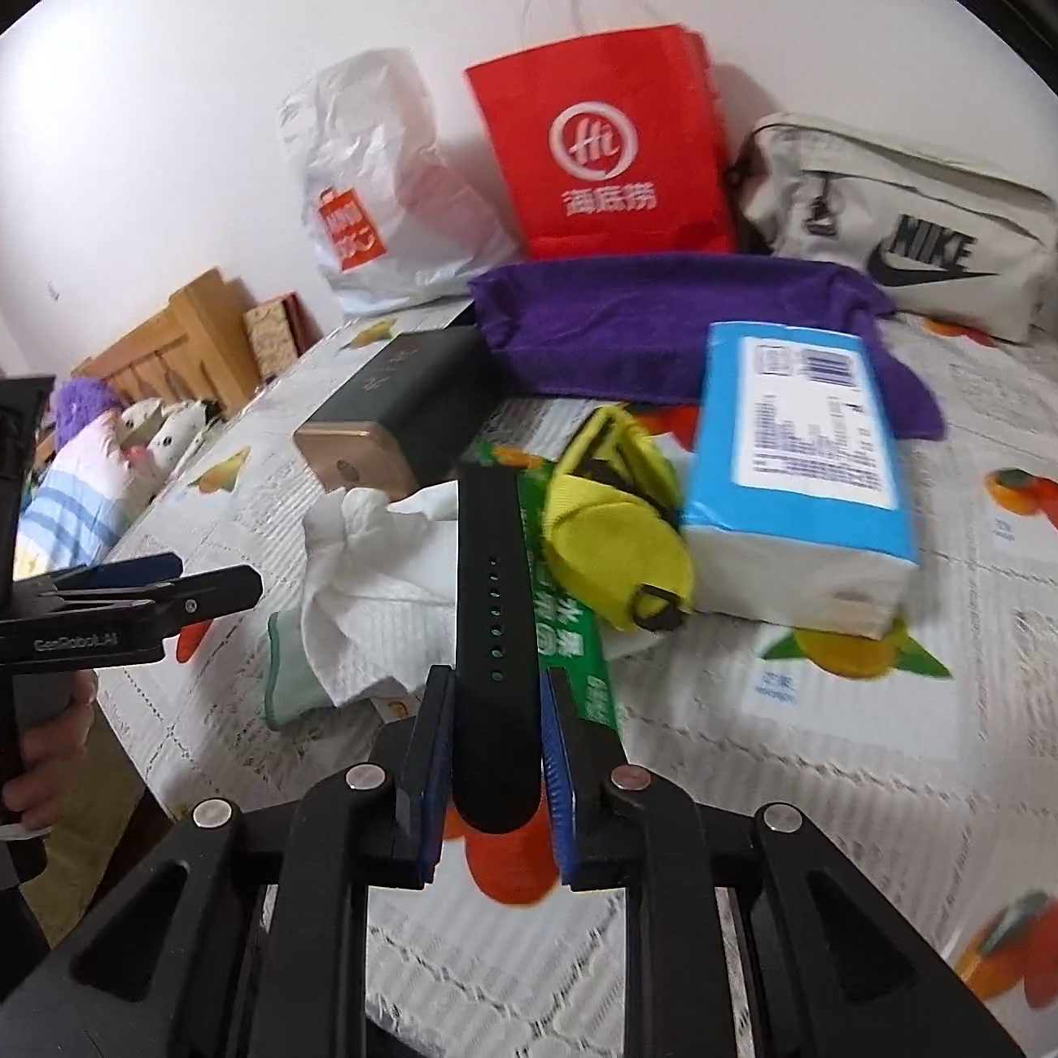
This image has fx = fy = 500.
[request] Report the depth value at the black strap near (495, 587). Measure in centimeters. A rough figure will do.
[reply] 14 centimeters
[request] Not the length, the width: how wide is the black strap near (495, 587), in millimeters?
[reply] 20 millimeters
